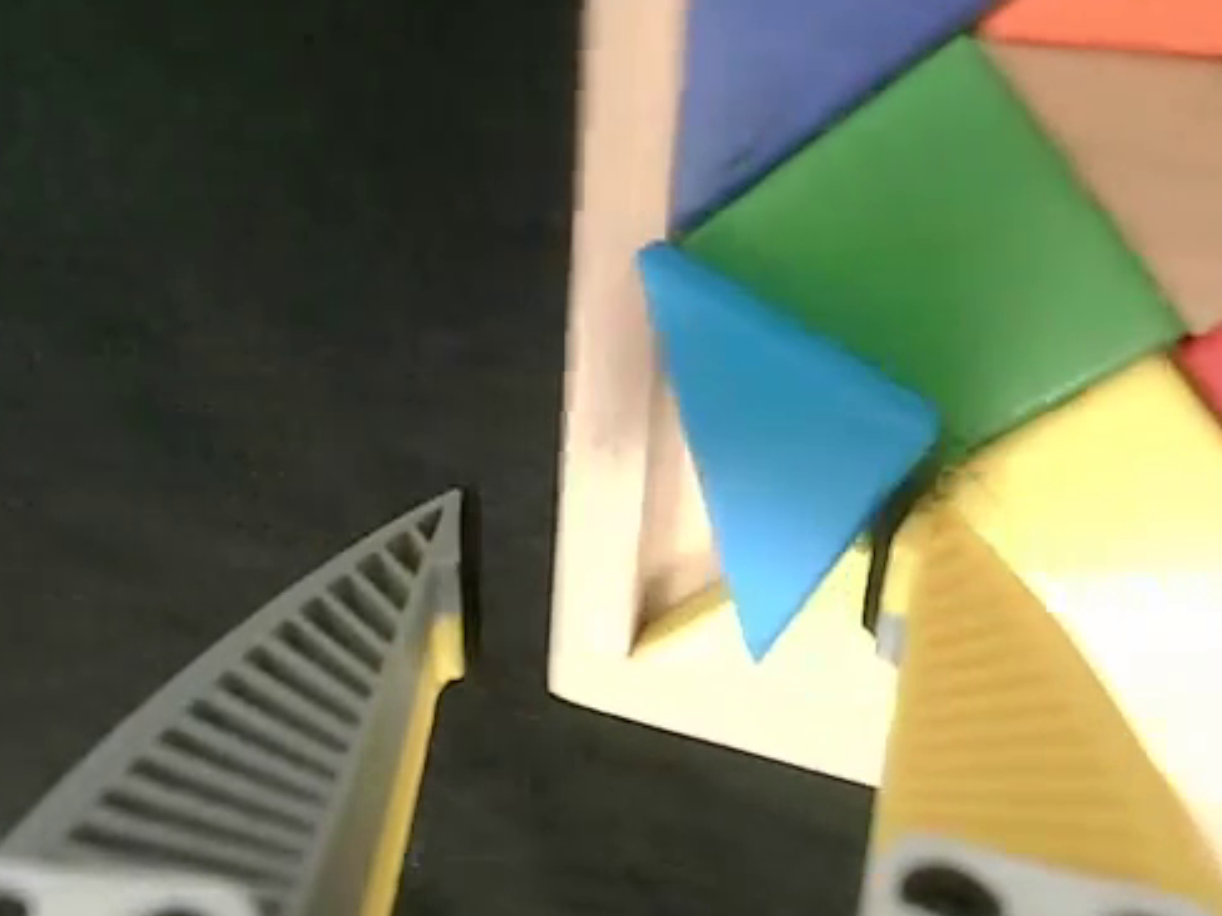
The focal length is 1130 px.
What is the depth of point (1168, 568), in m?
0.130
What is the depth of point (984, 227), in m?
0.124
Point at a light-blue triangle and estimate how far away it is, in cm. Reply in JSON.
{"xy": [779, 435], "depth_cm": 12.7}
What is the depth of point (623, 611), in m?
0.161
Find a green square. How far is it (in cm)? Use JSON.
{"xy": [942, 247], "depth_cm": 12.6}
